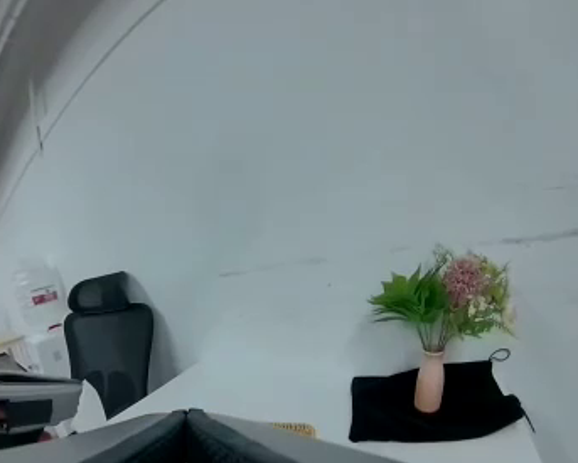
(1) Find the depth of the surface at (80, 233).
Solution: Close to 1.01 m.
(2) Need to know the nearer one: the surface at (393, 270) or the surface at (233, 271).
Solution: Should be the surface at (393, 270).
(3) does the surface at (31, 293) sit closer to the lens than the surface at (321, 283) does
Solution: no
